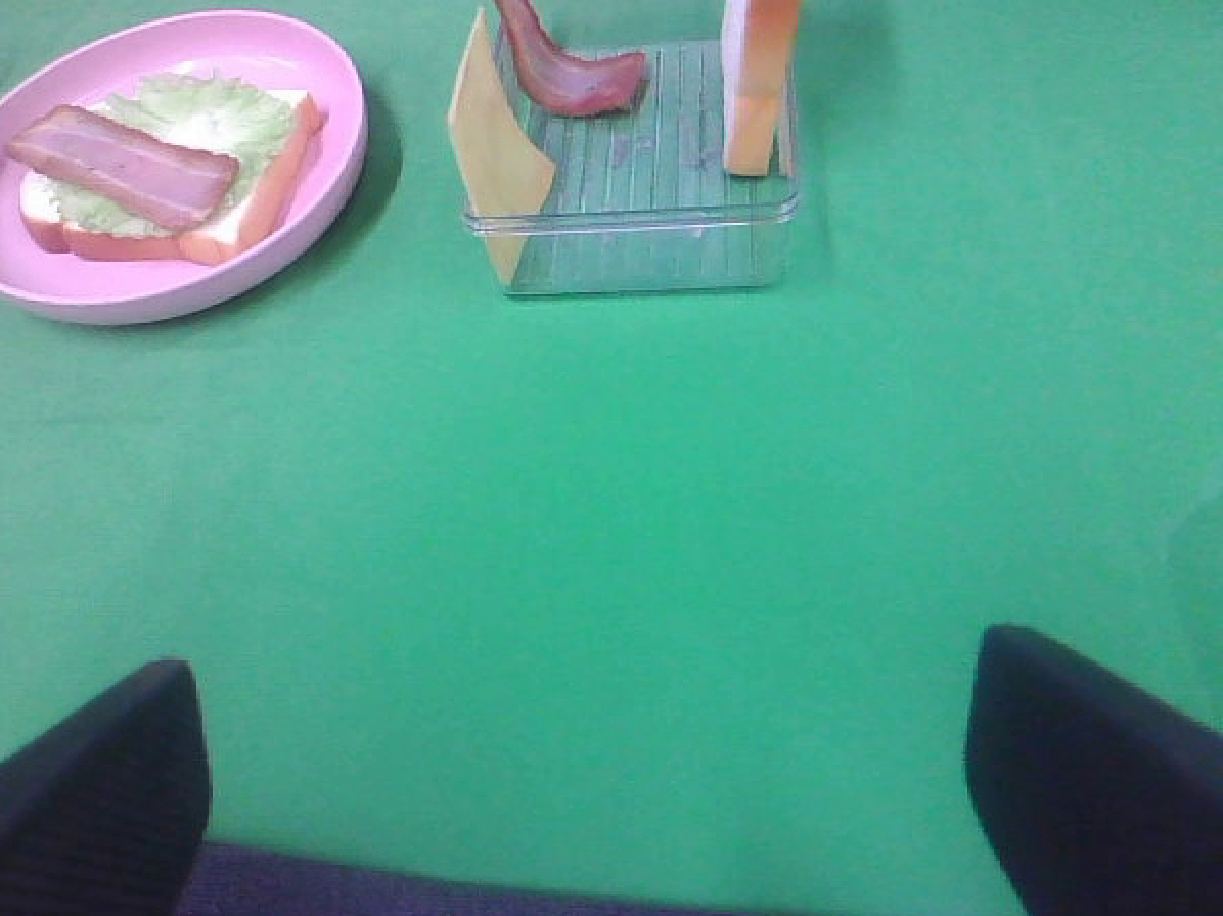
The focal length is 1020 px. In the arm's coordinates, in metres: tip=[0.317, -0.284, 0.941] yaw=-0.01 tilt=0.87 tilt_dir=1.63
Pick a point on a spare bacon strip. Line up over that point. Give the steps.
Spare bacon strip: at (575, 74)
Where the gripper would land: (615, 898)
Gap right in the picture ≈ -0.008 m
Gap up in the picture ≈ 0.378 m
Picture right, in the arm's axes = (cos(yaw), sin(yaw)) = (cos(-0.01), sin(-0.01)) = (1.000, -0.010)
Picture up, in the arm's axes = (-sin(yaw), cos(yaw)) = (0.010, 1.000)
Move = gap right · picture right + gap up · picture up = -0.008 · (1.000, -0.010) + 0.378 · (0.010, 1.000) = (-0.004, 0.378) m
Goal = tip + move = (0.317, -0.284) + (-0.004, 0.378) = (0.313, 0.094) m
Length of the move = √((-0.004)² + 0.378²) = 0.378 m
Already lined up (within 0.02 m)? 0.378 ≥ 0.02, so no
